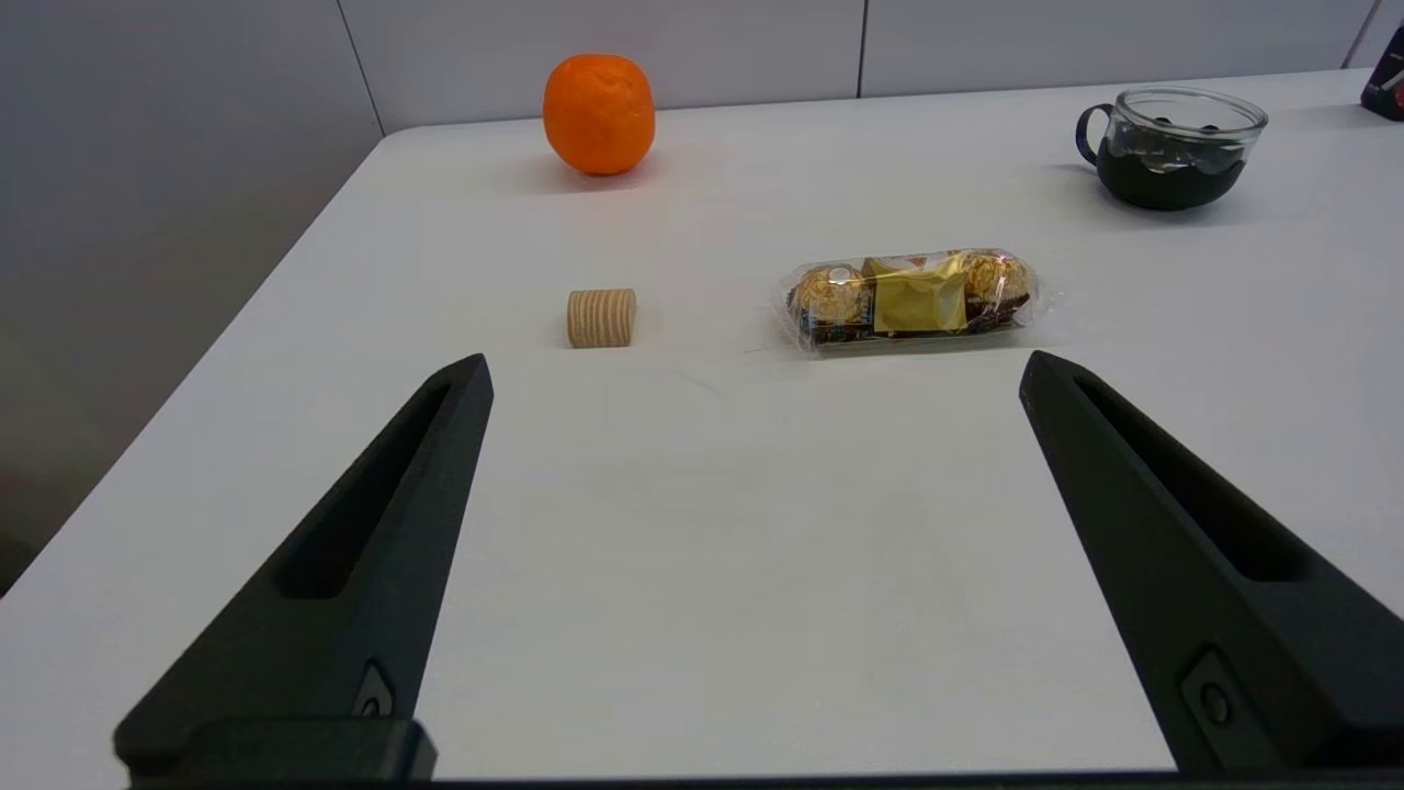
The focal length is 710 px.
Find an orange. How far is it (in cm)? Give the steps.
Pixel: (597, 105)
Opposite edges: (598, 54), (598, 173)
Span in pixels = 173 - 54 = 119 px
Physical span ≈ 7.3 cm
Depth = focal length × physical span / span in pixels = 710 × 7.3 / 119 = 43.6 cm
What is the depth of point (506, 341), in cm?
35.2
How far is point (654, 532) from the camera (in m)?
0.26
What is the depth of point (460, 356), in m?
0.34
